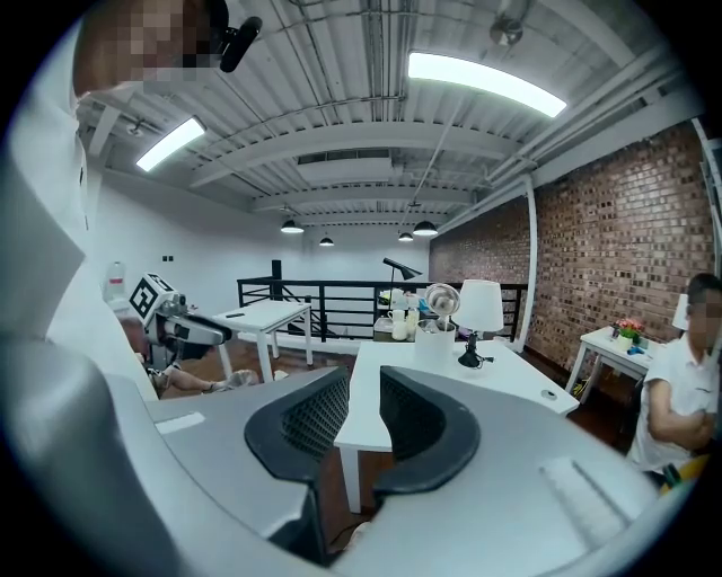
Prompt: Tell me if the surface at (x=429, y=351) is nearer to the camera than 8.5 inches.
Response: Nope.

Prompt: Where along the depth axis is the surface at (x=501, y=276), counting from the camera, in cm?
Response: 265.0 centimeters.

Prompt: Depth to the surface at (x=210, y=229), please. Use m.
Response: 2.940 meters.

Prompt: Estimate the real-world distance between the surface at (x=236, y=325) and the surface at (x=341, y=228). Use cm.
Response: 546.5 centimeters.

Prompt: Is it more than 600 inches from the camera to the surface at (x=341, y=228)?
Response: Nope.

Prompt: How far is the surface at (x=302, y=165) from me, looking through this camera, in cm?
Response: 223.7 centimeters.

